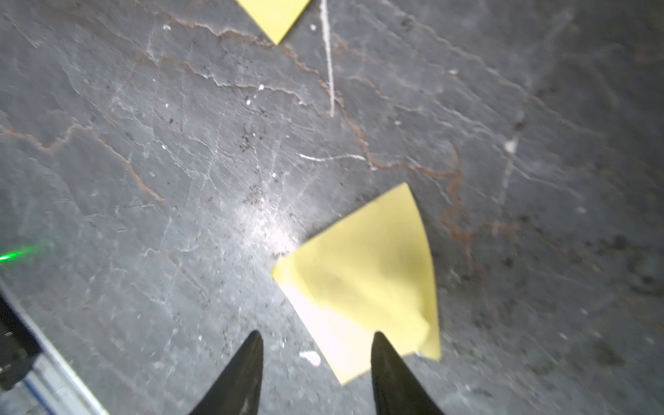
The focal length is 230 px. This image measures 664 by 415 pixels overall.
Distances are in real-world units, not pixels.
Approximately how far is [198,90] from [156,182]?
58 millimetres

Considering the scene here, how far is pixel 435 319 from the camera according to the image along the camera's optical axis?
0.12m

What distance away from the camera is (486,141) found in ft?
0.33

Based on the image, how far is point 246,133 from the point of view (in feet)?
0.40

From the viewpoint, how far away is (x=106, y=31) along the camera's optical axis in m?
0.12

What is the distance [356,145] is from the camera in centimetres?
11.1

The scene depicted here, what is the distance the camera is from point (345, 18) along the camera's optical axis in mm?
103

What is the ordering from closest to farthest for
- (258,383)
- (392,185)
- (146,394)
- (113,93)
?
(258,383)
(392,185)
(113,93)
(146,394)

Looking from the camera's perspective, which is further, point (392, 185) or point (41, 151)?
point (41, 151)

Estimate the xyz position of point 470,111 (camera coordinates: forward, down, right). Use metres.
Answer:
(0.101, -0.037, 0.057)

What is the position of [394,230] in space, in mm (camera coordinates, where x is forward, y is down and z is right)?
(113, 10, 29)

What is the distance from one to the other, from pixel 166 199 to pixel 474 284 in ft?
0.57

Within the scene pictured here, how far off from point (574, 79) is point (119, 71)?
0.22 m

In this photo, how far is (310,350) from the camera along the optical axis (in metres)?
0.14

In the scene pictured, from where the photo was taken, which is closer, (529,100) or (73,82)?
(529,100)

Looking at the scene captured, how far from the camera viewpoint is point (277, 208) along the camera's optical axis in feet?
0.41

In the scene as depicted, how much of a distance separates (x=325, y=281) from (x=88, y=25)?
0.623 ft

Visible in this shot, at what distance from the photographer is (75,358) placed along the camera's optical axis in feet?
0.61

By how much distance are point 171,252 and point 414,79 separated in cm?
16.4

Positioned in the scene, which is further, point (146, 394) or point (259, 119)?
point (146, 394)

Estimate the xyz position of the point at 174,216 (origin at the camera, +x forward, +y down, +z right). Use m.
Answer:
(0.139, 0.005, -0.097)

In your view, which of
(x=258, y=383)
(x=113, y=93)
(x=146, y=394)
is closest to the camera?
(x=258, y=383)

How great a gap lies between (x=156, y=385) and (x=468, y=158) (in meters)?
0.25
